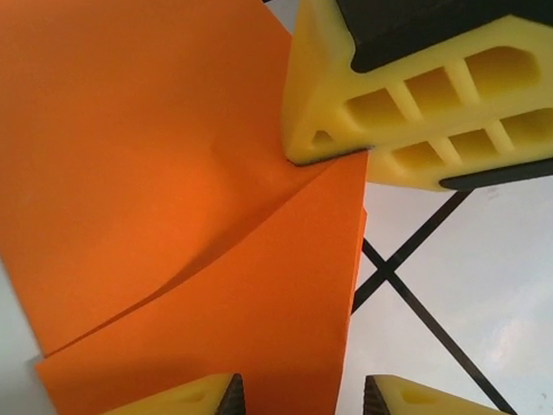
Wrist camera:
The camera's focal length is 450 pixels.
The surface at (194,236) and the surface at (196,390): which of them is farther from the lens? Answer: the surface at (194,236)
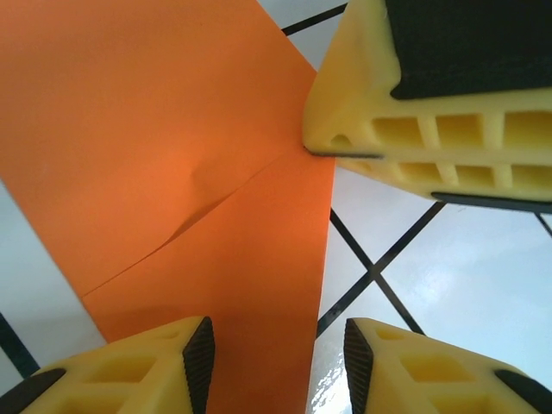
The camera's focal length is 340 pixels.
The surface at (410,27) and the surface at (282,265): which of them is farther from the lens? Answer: the surface at (282,265)
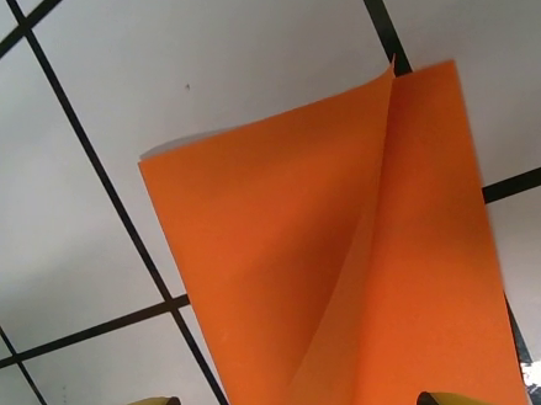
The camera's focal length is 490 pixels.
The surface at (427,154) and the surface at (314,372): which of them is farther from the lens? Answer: the surface at (314,372)
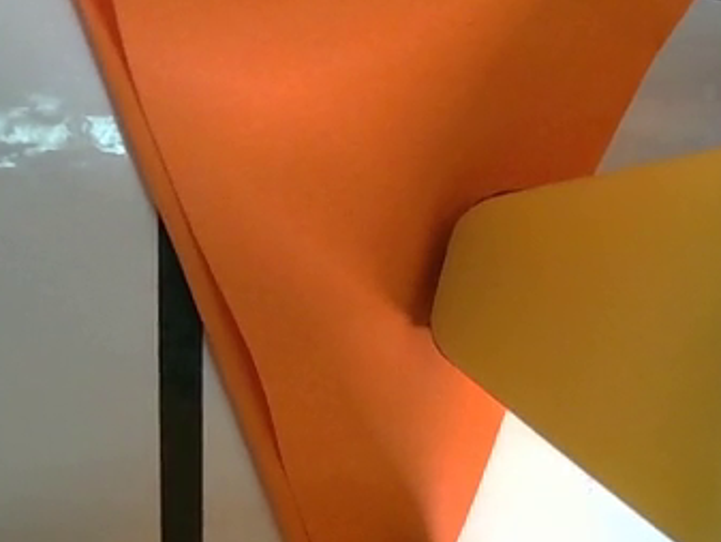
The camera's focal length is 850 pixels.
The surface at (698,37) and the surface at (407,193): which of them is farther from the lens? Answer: the surface at (698,37)
